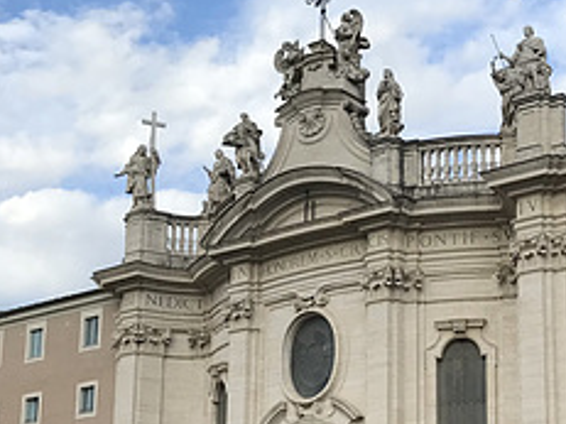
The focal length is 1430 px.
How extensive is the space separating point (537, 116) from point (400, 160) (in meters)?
4.73

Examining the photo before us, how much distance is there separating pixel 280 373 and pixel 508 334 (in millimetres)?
7606

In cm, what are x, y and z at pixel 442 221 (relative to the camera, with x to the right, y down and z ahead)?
(463, 28, 4154)

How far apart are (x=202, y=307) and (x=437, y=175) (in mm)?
11004

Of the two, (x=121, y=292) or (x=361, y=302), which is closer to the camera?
(x=361, y=302)

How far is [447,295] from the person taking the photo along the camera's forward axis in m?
41.3

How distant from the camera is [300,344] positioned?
145 feet

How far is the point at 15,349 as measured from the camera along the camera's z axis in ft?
181

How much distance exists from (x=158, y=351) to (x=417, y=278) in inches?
450

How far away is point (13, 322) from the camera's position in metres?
55.5

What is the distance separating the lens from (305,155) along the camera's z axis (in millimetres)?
45025

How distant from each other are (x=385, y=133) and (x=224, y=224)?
6643 millimetres

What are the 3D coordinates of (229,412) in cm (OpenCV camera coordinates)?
(-166, 625, 4483)

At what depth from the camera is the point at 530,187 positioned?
39129 millimetres

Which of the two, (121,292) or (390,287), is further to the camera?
(121,292)

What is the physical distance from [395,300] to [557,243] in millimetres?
5329

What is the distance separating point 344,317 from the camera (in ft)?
140

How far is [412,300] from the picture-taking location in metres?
41.4

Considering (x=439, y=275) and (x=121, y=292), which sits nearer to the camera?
(x=439, y=275)

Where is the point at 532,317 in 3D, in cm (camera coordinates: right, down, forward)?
(676, 286, 3834)

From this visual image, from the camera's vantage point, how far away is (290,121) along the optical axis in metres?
45.9
